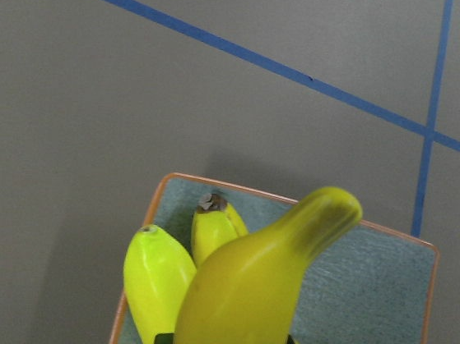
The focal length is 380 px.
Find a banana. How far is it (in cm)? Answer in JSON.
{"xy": [159, 266], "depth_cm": 18.8}
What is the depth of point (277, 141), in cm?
31.6
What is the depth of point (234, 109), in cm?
30.8
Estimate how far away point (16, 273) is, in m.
0.249
